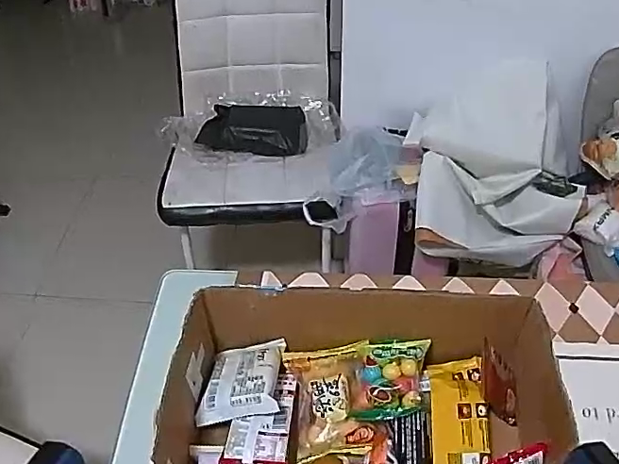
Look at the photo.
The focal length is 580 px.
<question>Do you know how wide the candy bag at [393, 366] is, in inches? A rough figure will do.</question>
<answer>~2 in</answer>
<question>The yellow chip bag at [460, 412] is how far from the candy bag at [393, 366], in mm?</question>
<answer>~77 mm</answer>
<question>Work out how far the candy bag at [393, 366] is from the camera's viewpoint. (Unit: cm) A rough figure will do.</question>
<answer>~54 cm</answer>
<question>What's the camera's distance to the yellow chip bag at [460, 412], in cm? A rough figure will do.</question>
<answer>~52 cm</answer>
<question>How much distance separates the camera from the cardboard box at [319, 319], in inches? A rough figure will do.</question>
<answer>~22 in</answer>
